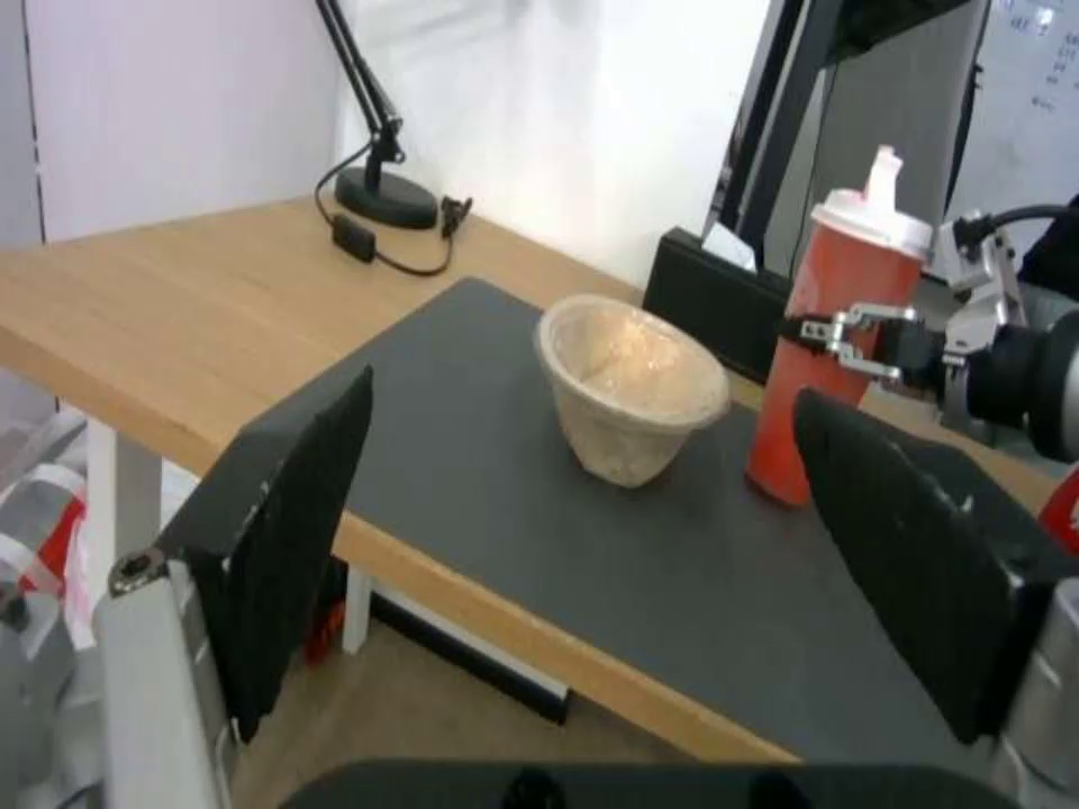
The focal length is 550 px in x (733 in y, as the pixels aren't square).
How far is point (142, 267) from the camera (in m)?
0.466
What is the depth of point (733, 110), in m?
0.805
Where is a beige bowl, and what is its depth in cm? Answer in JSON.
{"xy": [635, 383], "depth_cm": 49.4}
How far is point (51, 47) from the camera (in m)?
0.760
